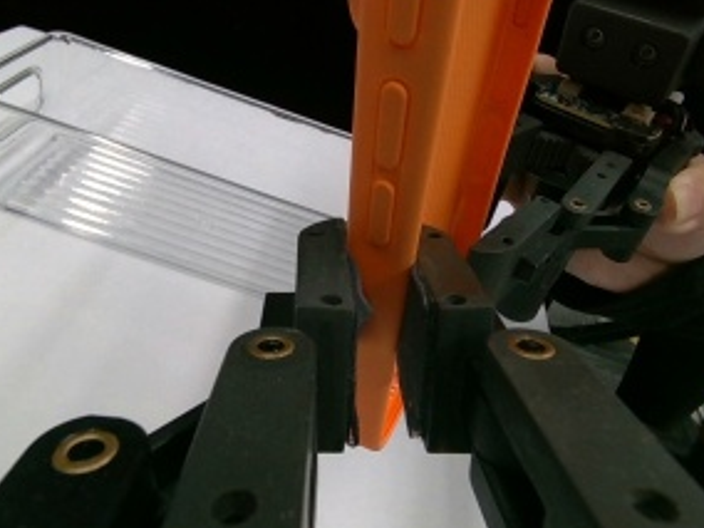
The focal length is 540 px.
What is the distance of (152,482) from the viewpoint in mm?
59

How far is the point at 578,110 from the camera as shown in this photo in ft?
0.708

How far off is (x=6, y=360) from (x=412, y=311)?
235 mm

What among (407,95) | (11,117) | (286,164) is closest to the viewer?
(407,95)

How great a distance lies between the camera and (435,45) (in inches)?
2.87

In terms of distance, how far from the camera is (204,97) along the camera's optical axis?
48.6 cm

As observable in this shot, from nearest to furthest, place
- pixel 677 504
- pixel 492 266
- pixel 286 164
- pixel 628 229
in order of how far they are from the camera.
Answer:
1. pixel 677 504
2. pixel 492 266
3. pixel 628 229
4. pixel 286 164

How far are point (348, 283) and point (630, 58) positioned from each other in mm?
174

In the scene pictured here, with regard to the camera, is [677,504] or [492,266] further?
[492,266]

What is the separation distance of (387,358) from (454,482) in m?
0.200

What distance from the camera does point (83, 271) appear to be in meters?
0.300

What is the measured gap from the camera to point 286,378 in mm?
67

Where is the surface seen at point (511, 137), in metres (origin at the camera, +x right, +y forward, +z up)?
(0.061, 0.208, 0.048)

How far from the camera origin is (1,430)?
0.734 ft

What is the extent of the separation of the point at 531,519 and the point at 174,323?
257 mm

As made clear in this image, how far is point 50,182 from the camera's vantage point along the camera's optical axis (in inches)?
13.35

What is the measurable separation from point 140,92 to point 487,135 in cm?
38.9

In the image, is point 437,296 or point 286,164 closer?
point 437,296

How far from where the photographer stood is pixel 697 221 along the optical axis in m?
0.215

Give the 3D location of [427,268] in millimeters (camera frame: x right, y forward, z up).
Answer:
(13, 93, -1)

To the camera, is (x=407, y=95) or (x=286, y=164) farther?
(x=286, y=164)

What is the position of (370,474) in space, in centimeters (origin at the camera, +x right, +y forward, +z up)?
(0.9, 26.7, -10.5)

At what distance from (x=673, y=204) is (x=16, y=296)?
0.993 feet
